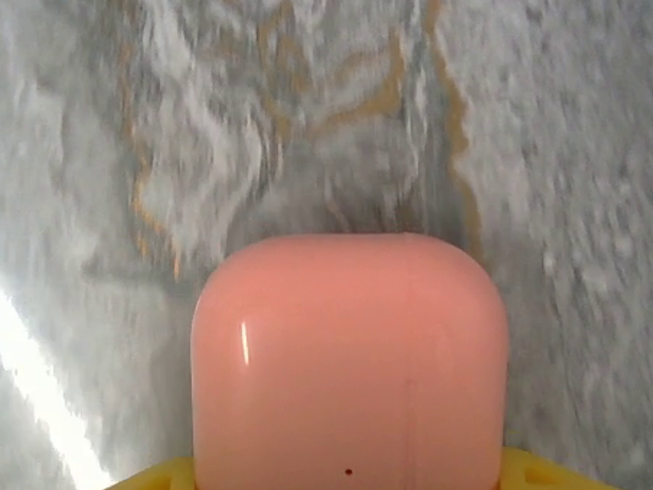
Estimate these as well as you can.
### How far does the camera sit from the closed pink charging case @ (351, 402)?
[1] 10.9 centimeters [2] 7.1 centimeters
2

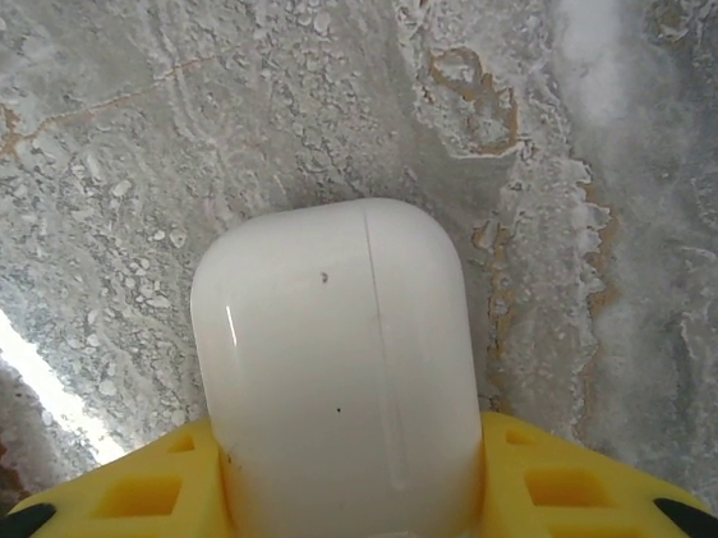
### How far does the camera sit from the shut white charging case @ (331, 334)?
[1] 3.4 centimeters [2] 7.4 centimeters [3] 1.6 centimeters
2

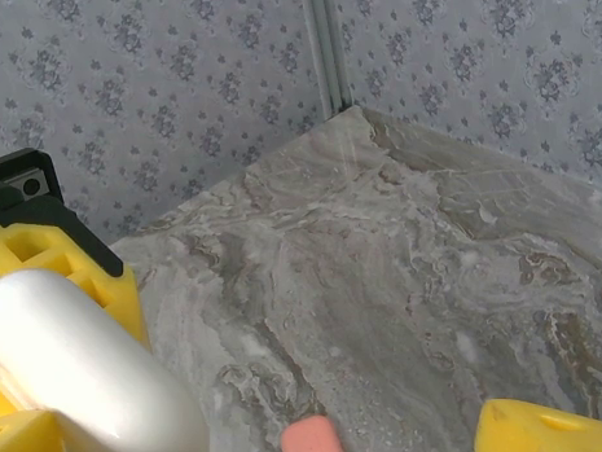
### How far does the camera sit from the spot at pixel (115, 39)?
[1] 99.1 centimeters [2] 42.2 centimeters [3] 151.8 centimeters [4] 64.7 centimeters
4

